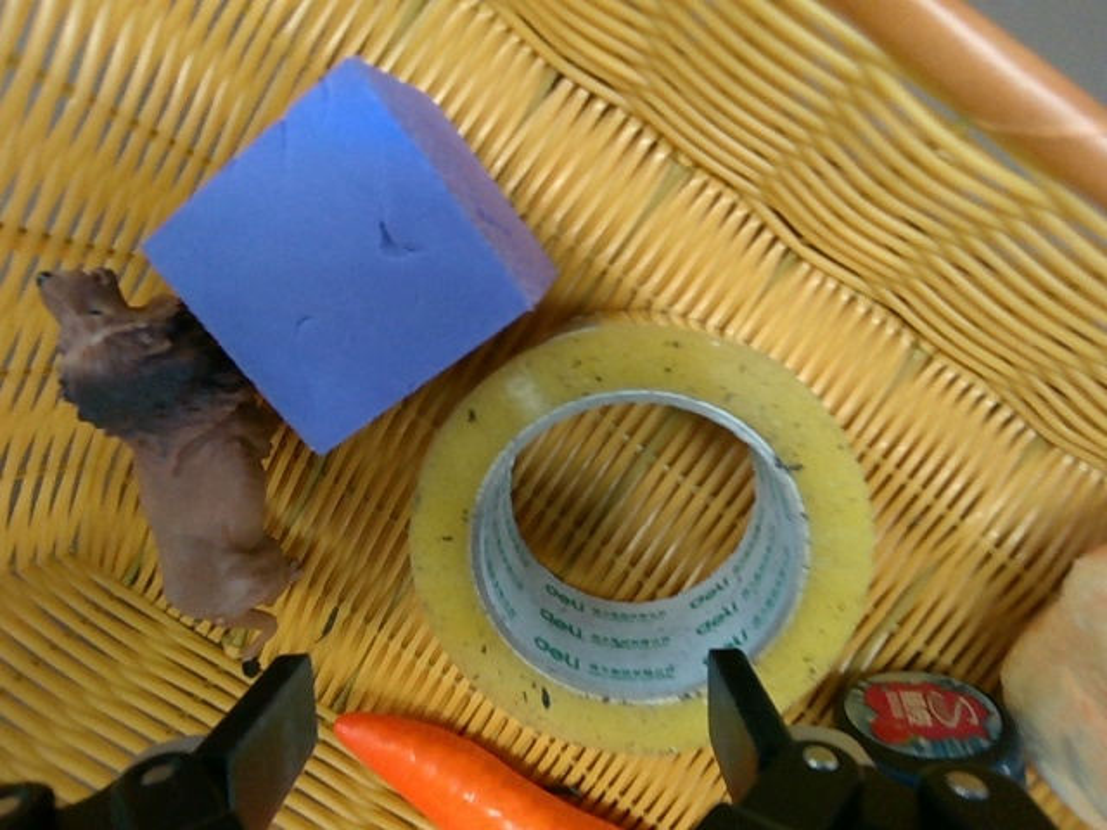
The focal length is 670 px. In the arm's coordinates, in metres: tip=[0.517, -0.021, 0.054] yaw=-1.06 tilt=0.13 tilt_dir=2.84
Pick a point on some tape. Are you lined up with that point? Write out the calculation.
Tape: at (594, 670)
Going straight down, the gripper lands at: (519, 638)
Gap right in the picture ≈ 0.020 m
Gap up in the picture ≈ -0.012 m
Picture right, in the arm's axes = (cos(yaw), sin(yaw)) = (cos(-1.06), sin(-1.06)) = (0.489, -0.872)
Picture up, in the arm's axes = (-sin(yaw), cos(yaw)) = (0.872, 0.489)
Move = gap right * picture right + gap up * picture up = 0.020 * (0.489, -0.872) + (-0.012) * (0.872, 0.489) = (-0.001, -0.023) m
New position = tip + move = (0.517, -0.021) + (-0.001, -0.023) = (0.516, -0.044) m
Distance to move = sqrt((-0.001)^2 + (-0.023)^2) = 0.023 m
Lined up (within 0.02 m)? 0.023 >= 0.02, so no
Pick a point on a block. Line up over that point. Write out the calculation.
Block: at (355, 251)
Going straight down, the gripper lands at: (519, 638)
Gap right in the picture ≈ -0.028 m
Gap up in the picture ≈ 0.097 m
Picture right, in the arm's axes = (cos(yaw), sin(yaw)) = (cos(-1.06), sin(-1.06)) = (0.489, -0.872)
Picture up, in the arm's axes = (-sin(yaw), cos(yaw)) = (0.872, 0.489)
Move = gap right * picture right + gap up * picture up = -0.028 * (0.489, -0.872) + 0.097 * (0.872, 0.489) = (0.071, 0.072) m
New position = tip + move = (0.517, -0.021) + (0.071, 0.072) = (0.588, 0.051) m
Distance to move = sqrt(0.071^2 + 0.072^2) = 0.101 m
Lined up before moving (within 0.02 m)? 0.101 >= 0.02, so no
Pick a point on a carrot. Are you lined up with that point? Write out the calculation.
Carrot: at (455, 782)
Going straight down, the gripper lands at: (519, 638)
Gap right in the picture ≈ -0.025 m
Gap up in the picture ≈ -0.065 m
Picture right, in the arm's axes = (cos(yaw), sin(yaw)) = (cos(-1.06), sin(-1.06)) = (0.489, -0.872)
Picture up, in the arm's axes = (-sin(yaw), cos(yaw)) = (0.872, 0.489)
Move = gap right * picture right + gap up * picture up = -0.025 * (0.489, -0.872) + (-0.065) * (0.872, 0.489) = (-0.069, -0.010) m
New position = tip + move = (0.517, -0.021) + (-0.069, -0.010) = (0.448, -0.031) m
Distance to move = sqrt((-0.069)^2 + (-0.010)^2) = 0.070 m
Lined up (within 0.02 m)? 0.070 >= 0.02, so no
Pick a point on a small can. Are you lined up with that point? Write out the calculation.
Small can: at (912, 718)
Going straight down, the gripper lands at: (519, 638)
Gap right in the picture ≈ 0.111 m
Gap up in the picture ≈ -0.033 m
Picture right, in the arm's axes = (cos(yaw), sin(yaw)) = (cos(-1.06), sin(-1.06)) = (0.489, -0.872)
Picture up, in the arm's axes = (-sin(yaw), cos(yaw)) = (0.872, 0.489)
Move = gap right * picture right + gap up * picture up = 0.111 * (0.489, -0.872) + (-0.033) * (0.872, 0.489) = (0.026, -0.113) m
New position = tip + move = (0.517, -0.021) + (0.026, -0.113) = (0.543, -0.134) m
Distance to move = sqrt(0.026^2 + (-0.113)^2) = 0.116 m
Lined up (within 0.02 m)? 0.116 >= 0.02, so no
